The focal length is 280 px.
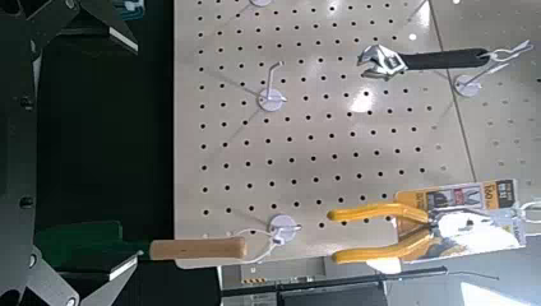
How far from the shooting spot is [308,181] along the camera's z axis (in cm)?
36.2

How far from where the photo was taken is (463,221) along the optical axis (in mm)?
274

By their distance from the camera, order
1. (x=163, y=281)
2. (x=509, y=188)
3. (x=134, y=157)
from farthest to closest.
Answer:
(x=134, y=157) > (x=163, y=281) > (x=509, y=188)

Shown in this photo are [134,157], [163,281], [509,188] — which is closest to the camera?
[509,188]

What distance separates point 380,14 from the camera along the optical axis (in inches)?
16.61

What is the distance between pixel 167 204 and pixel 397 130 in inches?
12.91

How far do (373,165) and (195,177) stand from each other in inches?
9.27

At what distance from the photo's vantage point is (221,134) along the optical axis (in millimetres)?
376

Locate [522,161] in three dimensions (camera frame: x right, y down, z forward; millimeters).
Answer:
(342, 9, 373)

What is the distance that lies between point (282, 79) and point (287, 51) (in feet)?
0.152

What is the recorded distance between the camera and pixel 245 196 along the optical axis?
0.357 m

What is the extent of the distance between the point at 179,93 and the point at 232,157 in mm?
122

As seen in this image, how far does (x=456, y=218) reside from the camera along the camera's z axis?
0.897 ft

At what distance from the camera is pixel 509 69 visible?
0.402m

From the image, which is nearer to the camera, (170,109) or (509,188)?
(509,188)

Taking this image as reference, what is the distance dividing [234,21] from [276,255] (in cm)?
34.4

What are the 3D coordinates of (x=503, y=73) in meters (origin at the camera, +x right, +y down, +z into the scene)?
(0.339, -0.120, 0.401)

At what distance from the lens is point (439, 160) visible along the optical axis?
372mm

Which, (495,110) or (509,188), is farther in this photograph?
(495,110)

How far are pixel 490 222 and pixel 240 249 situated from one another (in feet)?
0.830

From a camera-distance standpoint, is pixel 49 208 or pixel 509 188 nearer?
pixel 509 188

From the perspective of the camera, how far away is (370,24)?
0.417 m

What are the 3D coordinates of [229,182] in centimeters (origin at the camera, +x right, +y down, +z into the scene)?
(-5.6, 3.7, 36.1)
